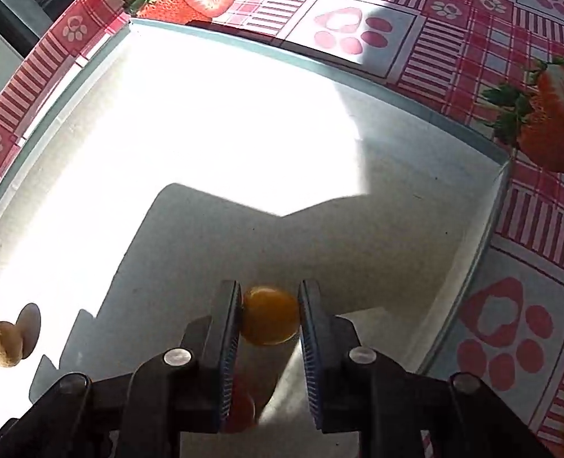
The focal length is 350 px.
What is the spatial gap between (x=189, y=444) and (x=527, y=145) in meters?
0.201

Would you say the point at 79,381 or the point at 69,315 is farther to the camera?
the point at 69,315

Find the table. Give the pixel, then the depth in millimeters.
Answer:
(445, 6), 167 millimeters

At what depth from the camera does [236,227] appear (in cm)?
14.4

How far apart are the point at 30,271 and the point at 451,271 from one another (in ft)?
0.689

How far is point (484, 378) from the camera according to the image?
0.109 metres

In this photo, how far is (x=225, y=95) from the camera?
0.538ft

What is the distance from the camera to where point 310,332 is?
0.091 meters

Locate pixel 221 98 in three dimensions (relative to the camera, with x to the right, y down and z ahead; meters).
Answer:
(-0.030, -0.065, 0.164)

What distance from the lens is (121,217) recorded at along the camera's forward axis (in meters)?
0.156

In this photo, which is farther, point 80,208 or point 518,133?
point 80,208

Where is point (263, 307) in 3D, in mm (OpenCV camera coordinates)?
(-6, 26, 113)

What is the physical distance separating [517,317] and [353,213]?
8.2 cm

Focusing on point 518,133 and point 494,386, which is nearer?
point 494,386

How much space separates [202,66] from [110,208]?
0.085 meters

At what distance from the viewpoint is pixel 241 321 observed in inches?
4.46

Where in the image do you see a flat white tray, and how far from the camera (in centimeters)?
(407, 233), 13.1 centimeters

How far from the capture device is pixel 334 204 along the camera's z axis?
0.459 ft

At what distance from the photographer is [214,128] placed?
0.527ft
